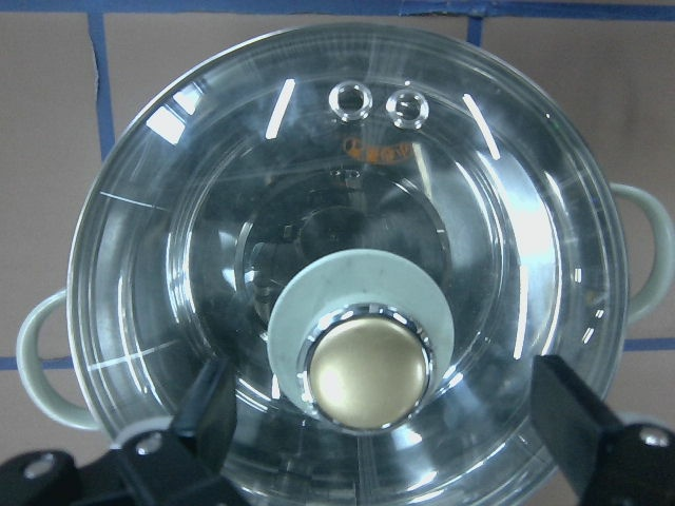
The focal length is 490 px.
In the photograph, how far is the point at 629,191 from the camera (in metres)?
0.23

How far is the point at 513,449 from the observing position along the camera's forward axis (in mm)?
233

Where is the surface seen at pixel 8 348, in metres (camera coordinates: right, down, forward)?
(-0.241, 0.070, 0.351)

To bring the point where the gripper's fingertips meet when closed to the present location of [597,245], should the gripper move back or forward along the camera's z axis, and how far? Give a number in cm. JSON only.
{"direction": "forward", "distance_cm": 5.6}

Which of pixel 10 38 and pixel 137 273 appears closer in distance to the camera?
pixel 137 273

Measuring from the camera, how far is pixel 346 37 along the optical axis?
0.656 ft

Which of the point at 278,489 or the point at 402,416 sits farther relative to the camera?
the point at 278,489

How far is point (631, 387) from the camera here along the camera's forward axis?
1.270ft

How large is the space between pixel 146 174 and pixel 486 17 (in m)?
0.24

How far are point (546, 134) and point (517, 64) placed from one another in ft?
0.48

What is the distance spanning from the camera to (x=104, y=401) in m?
0.22

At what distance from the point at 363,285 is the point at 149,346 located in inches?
4.90

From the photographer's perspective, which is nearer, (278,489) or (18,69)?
(278,489)

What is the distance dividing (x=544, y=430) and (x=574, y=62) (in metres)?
0.28

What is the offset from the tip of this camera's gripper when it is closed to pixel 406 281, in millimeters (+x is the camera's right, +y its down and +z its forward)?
(9, -28, 11)

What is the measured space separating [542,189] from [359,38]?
10.2 cm

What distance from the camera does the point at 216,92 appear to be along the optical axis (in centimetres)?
20.5

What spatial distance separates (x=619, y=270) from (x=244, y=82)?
18.0 centimetres

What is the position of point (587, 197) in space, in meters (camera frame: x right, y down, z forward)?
(0.103, -0.023, 0.210)

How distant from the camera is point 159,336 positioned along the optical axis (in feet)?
0.78

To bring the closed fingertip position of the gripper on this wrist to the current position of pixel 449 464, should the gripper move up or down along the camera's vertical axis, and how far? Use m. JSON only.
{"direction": "down", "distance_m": 0.065}

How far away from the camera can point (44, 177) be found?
1.072ft

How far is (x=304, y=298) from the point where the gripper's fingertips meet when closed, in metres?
0.04

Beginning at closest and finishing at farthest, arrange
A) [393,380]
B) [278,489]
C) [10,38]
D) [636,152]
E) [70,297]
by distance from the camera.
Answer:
[393,380] < [70,297] < [278,489] < [10,38] < [636,152]

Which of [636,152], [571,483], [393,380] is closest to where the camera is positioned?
[571,483]

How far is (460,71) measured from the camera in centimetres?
20.0

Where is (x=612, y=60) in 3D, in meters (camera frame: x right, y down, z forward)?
(0.179, -0.128, 0.331)
